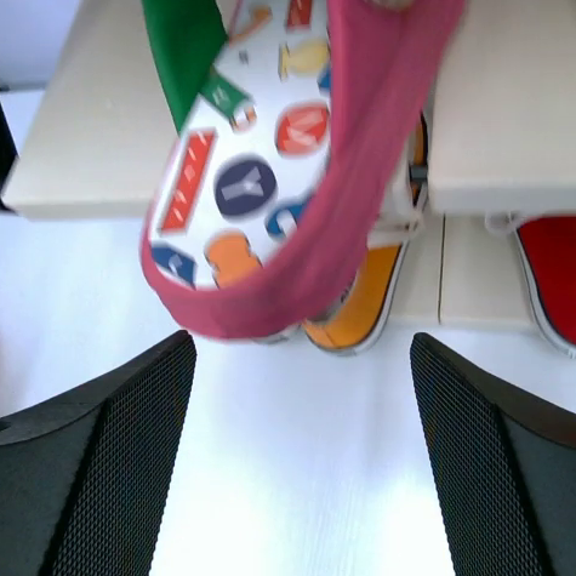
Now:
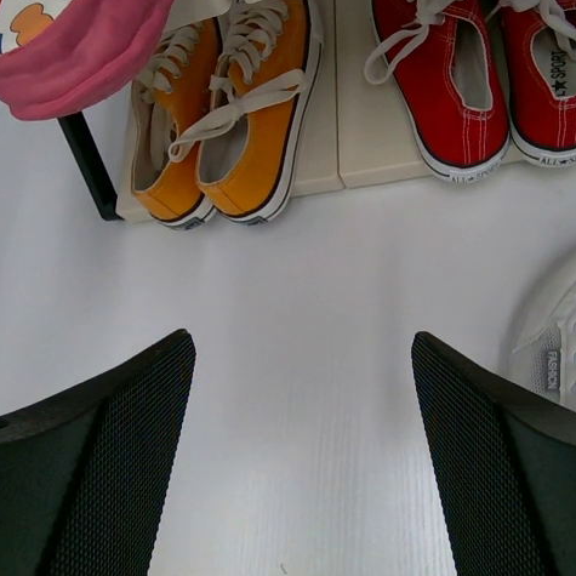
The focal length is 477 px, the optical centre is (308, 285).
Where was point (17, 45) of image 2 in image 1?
[215, 285]
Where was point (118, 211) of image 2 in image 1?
hidden
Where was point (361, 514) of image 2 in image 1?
out of view
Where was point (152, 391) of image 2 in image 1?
on the gripper
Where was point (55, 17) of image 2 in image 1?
[263, 263]
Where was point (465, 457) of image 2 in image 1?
on the gripper
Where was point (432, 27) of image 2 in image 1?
hidden
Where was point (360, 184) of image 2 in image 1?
[458, 328]
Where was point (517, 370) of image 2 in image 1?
out of view
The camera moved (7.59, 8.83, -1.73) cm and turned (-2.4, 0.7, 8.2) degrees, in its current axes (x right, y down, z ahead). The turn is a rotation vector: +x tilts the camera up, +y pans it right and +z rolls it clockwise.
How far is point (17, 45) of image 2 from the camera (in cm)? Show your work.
Same point in image 1: (215, 285)
Lens distortion: small
Corrected for the turn = (215, 285) rotated by (2.4, -0.7, -8.2) degrees = (208, 279)
Shift in y = 279 - 45 = 234 px
Pixels from centre = 279 - 285 = -6 px
Depth = (focal length × move down - pixels from centre × move ahead) / shift = (477 × 8.83 - (-6) × (-1.73)) / 234 = (4211.91 - 10.38) / 234 = 4201.53 / 234 = 18.0 cm
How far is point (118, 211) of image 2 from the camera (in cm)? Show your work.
Same point in image 1: hidden, so can't triangulate
Depth ≈ 47.2 cm
